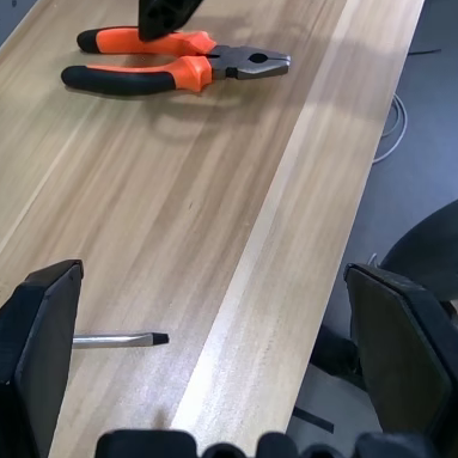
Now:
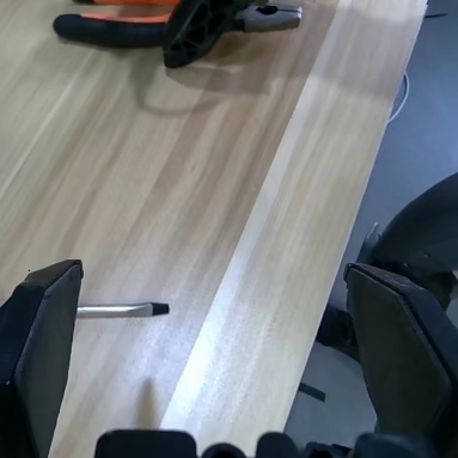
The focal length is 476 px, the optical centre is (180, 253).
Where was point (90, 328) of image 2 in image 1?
[93, 357]
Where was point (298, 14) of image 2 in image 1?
[287, 62]
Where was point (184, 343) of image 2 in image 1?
[183, 371]
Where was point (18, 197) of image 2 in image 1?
[28, 235]
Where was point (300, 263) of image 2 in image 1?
[293, 294]
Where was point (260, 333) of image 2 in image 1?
[255, 360]
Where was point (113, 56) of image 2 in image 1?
[116, 103]
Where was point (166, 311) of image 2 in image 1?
[166, 341]
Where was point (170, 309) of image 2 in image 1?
[169, 338]
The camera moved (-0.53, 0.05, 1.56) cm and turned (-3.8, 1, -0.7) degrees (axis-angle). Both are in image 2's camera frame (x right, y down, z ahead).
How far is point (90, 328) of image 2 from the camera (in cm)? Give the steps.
In image 1: (93, 357)
Lens distortion: small
Without the rotation = (93, 357) rotated by (3.8, -1, 0.7) degrees = (84, 324)
Shift in x = 84 - 90 = -6 px, too small to triangulate
Depth: about 23.7 cm
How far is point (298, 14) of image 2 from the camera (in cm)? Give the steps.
In image 1: (287, 62)
Lens distortion: small
Without the rotation = (287, 62) rotated by (3.8, -1, 0.7) degrees = (284, 26)
Shift in x = 284 - 298 = -14 px
Pixels from centre = 284 - 180 = 104 px
Depth = (focal length * move right - pixels from centre * move ahead) / shift = (476 * (-0.53) - 104 * 1.56) / (-14) = (-252.28 - 162.24) / (-14) = -414.52 / (-14) = 29.6 cm
